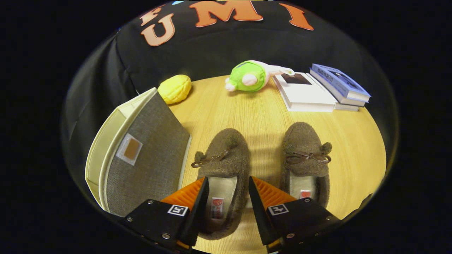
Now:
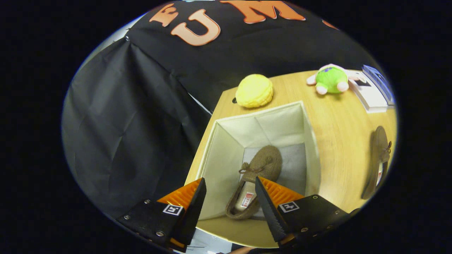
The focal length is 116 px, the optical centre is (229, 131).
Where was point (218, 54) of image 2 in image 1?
[165, 55]
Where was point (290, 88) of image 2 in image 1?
[208, 88]
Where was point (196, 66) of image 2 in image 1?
[147, 64]
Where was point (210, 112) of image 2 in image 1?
hidden
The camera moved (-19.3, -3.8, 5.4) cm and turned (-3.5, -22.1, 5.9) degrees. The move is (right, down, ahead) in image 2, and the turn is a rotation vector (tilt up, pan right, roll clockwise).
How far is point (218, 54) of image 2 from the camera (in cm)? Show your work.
In image 1: (165, 55)
Lens distortion: too large to triangulate
Estimated depth ≈ 55.4 cm
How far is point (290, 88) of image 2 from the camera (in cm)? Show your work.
In image 1: (208, 88)
Lens distortion: too large to triangulate
Estimated depth ≈ 41.4 cm
